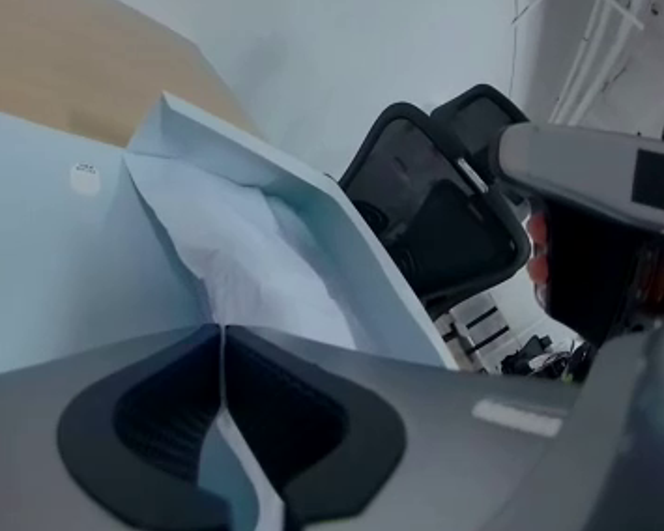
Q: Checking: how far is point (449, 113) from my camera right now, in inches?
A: 25.8 inches
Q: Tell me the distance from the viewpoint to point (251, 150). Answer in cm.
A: 18.7 centimetres
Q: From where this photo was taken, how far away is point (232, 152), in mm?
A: 182 millimetres
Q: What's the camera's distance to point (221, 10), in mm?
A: 499 millimetres
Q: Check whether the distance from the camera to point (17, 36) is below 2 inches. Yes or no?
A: no
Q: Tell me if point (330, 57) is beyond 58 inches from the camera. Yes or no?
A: no
